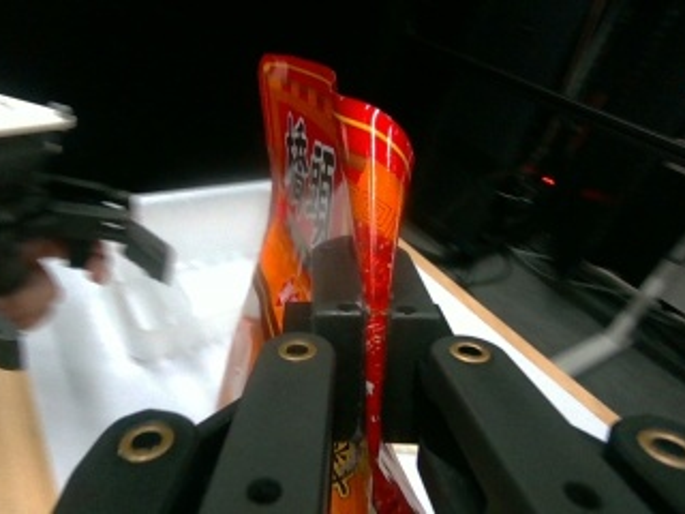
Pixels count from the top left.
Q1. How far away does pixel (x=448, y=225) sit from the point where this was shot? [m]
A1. It's roughly 1.820 meters from the lens.

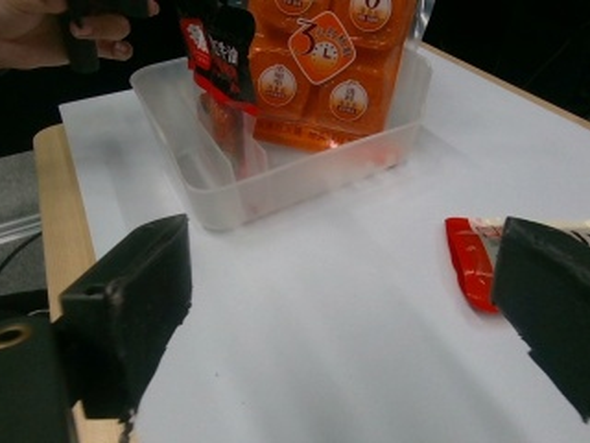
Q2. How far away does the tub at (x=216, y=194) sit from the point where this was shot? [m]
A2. It's roughly 0.296 meters from the lens.

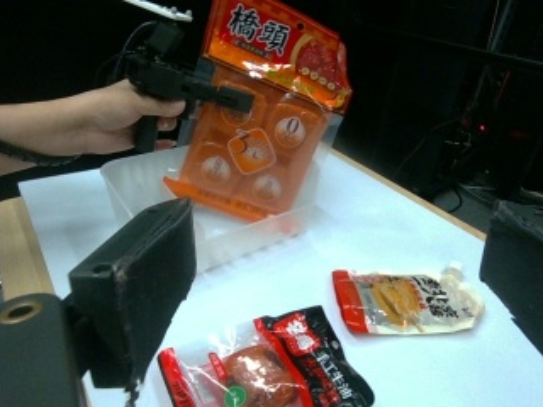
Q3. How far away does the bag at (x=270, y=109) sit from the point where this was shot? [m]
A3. It's roughly 0.440 meters from the lens.

